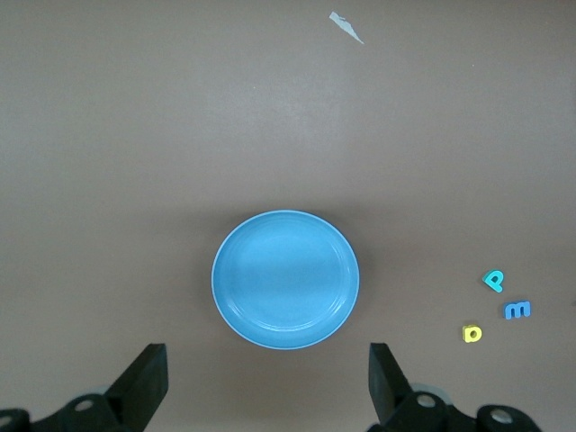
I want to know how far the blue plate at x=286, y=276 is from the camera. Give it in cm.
I'd estimate 48.6 cm.
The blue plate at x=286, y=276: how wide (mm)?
Looks like 197 mm.
